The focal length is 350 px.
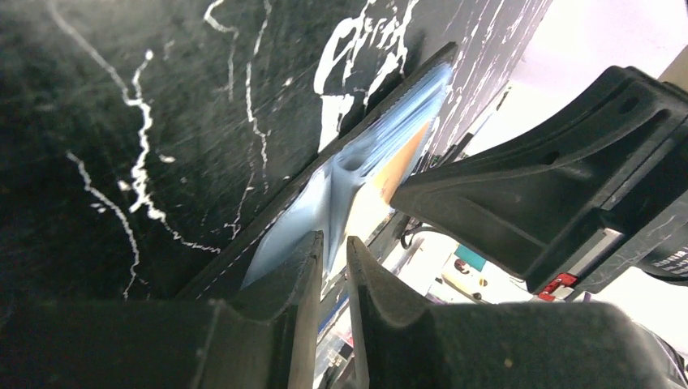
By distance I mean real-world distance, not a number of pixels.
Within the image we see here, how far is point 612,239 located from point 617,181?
0.083 ft

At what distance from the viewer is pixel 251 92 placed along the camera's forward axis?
0.073 m

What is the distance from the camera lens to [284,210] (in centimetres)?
11.0

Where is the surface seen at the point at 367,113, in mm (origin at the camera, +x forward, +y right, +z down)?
(133, 11, -32)

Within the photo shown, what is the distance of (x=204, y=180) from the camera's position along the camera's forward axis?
7.5 centimetres

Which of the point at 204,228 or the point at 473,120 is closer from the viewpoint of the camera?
the point at 204,228

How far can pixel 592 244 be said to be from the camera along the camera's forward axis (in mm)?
151

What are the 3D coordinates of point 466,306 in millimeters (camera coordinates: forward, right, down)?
(33, 12, 10)

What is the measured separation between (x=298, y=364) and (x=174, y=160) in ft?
0.177

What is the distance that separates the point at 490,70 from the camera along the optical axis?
1.131ft

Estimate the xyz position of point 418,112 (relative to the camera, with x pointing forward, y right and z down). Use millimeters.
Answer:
(140, 32, -34)

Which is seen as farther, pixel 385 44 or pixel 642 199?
pixel 642 199

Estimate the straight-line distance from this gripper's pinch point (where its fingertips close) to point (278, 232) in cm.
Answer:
4.0

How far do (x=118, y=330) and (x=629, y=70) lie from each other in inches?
8.12

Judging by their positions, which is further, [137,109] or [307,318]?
[307,318]

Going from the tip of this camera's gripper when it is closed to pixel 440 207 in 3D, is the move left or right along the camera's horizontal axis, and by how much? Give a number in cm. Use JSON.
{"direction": "right", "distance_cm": 5.8}

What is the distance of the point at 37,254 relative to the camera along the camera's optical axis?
0.172 ft

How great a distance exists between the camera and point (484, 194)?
17.8 centimetres

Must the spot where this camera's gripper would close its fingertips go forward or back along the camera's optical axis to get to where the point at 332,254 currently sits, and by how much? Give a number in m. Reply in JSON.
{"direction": "forward", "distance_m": 0.019}

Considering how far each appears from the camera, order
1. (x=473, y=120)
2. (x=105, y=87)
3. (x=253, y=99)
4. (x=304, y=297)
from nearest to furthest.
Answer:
(x=105, y=87), (x=253, y=99), (x=304, y=297), (x=473, y=120)

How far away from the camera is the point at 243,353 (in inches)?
1.80

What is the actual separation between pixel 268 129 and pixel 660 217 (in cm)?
15.2

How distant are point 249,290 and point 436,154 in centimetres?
29.3

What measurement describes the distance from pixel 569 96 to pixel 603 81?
0.518 metres

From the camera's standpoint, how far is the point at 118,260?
0.220 feet

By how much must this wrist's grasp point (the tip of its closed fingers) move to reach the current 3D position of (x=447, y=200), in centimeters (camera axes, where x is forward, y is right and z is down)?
(3.8, 6.1, -1.6)

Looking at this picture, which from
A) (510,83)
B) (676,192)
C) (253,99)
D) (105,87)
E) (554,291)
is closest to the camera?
(105,87)
